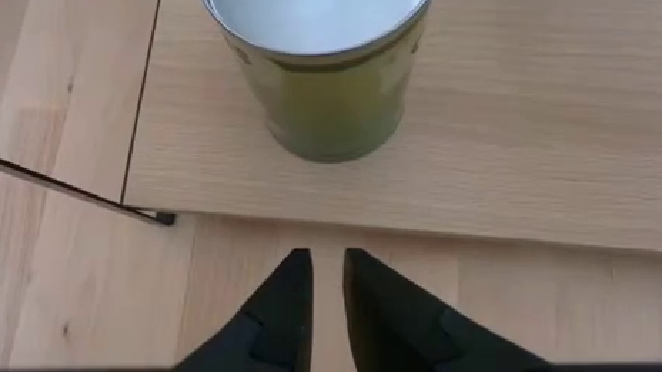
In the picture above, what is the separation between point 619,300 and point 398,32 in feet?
0.63

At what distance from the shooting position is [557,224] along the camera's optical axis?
20.2 centimetres

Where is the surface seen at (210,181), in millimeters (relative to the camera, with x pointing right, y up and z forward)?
(-57, 2, 212)

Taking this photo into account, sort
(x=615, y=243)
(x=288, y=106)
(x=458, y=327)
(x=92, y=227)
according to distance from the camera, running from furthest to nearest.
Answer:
(x=92, y=227)
(x=615, y=243)
(x=288, y=106)
(x=458, y=327)

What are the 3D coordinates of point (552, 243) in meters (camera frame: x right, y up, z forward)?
(0.092, -0.024, 0.201)

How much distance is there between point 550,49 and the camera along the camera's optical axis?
0.721 feet

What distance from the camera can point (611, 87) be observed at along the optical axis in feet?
0.70

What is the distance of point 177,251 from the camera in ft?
0.82

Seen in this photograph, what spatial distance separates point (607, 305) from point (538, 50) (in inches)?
5.00

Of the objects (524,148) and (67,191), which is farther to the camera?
(524,148)

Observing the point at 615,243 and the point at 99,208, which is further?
the point at 99,208

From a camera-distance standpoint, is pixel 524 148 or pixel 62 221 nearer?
pixel 524 148

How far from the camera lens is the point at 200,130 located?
0.22 m

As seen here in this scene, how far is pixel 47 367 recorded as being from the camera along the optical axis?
9.69 inches

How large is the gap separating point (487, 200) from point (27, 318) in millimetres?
253

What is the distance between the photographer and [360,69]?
129mm

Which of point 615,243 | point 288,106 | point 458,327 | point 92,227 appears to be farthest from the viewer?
point 92,227

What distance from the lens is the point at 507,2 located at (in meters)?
0.23

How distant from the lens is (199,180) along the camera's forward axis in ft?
0.70

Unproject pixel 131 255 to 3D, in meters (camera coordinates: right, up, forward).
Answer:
(-0.113, -0.040, 0.251)

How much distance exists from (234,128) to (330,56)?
0.361 feet

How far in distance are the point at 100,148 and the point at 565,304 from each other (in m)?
0.27
